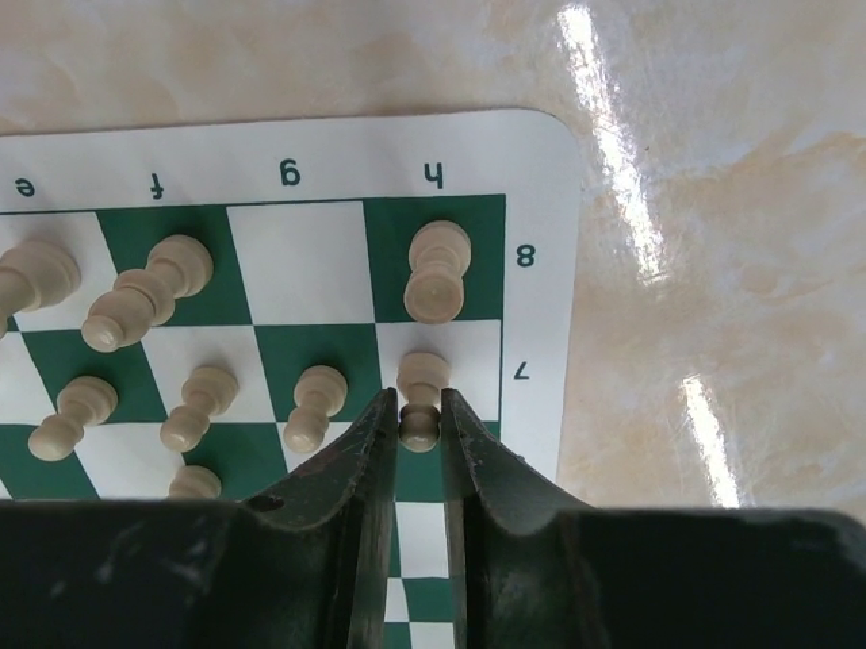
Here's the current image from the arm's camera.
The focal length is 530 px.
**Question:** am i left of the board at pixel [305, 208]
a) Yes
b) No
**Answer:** b

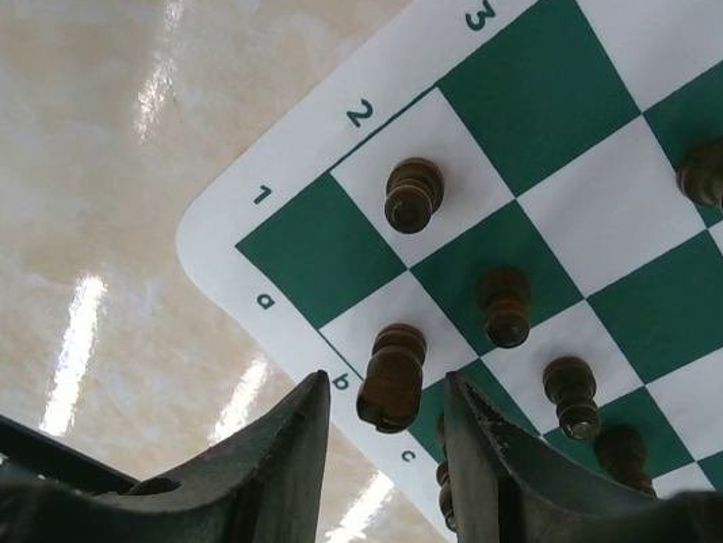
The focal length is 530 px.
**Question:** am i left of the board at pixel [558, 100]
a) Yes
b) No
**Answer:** a

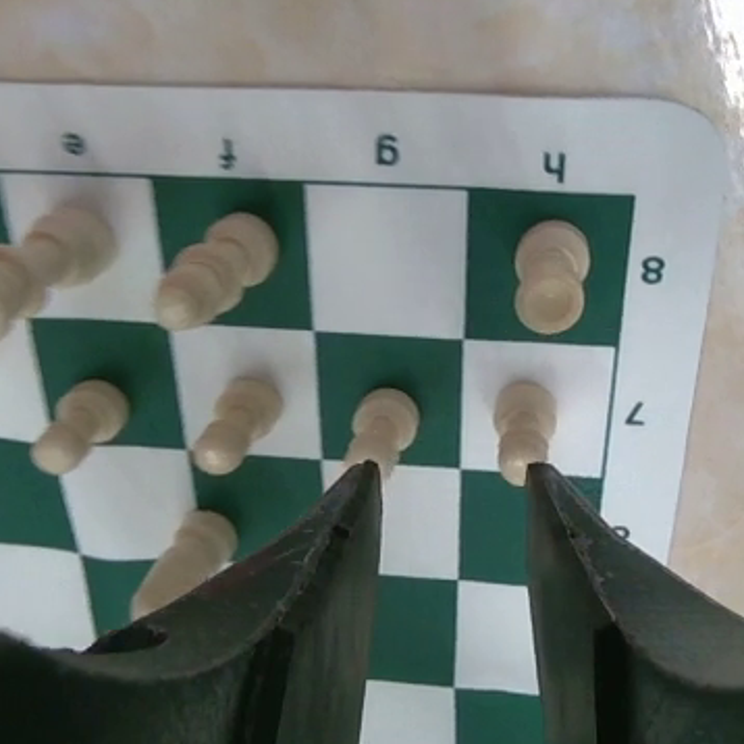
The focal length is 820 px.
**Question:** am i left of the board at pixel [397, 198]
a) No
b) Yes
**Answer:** a

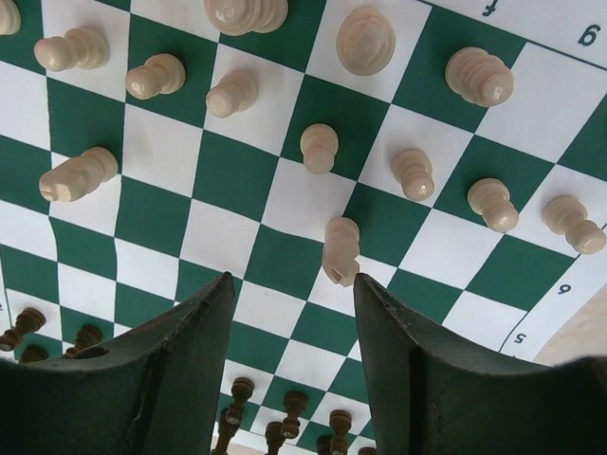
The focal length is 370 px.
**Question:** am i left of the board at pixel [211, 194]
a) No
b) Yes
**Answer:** a

